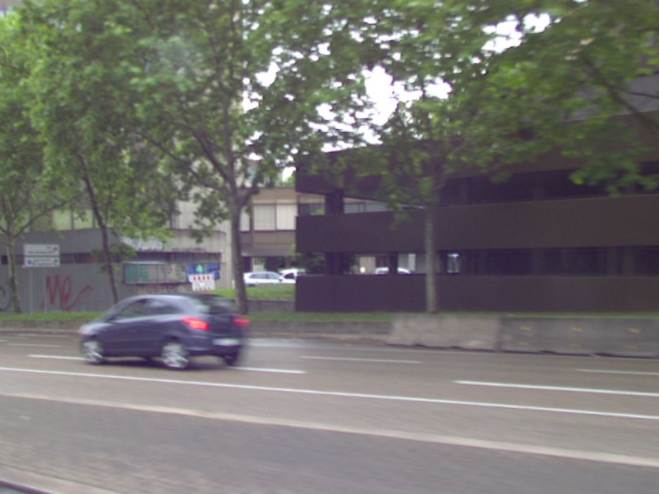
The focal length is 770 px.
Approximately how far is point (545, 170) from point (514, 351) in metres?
11.4

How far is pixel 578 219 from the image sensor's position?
89.6 feet

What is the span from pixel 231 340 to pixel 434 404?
5.06 meters

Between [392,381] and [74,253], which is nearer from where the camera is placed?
[392,381]

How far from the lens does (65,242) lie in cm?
4358

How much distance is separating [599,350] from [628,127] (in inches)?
295

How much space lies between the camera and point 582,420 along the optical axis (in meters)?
8.04

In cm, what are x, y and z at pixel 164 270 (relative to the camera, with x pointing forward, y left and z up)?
(4329, 951, -131)

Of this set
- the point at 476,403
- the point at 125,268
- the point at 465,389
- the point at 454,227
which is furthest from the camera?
the point at 125,268

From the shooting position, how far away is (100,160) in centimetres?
2841

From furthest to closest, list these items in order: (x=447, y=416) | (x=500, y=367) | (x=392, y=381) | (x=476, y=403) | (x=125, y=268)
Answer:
1. (x=125, y=268)
2. (x=500, y=367)
3. (x=392, y=381)
4. (x=476, y=403)
5. (x=447, y=416)

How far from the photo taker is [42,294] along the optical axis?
44934 mm

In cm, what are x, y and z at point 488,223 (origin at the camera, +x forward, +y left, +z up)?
(2901, -569, 80)

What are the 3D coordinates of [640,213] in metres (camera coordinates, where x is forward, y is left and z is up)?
(26.19, -9.90, 0.98)

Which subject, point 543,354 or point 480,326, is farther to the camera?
point 480,326

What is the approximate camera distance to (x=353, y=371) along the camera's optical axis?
45.9ft

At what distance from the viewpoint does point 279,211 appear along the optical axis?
54.3 metres

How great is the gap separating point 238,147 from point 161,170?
3862 millimetres

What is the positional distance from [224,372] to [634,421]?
24.7 ft

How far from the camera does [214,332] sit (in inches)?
534

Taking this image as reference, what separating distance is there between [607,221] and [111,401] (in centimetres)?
2089

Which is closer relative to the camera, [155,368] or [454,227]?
[155,368]

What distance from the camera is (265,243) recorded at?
5433cm
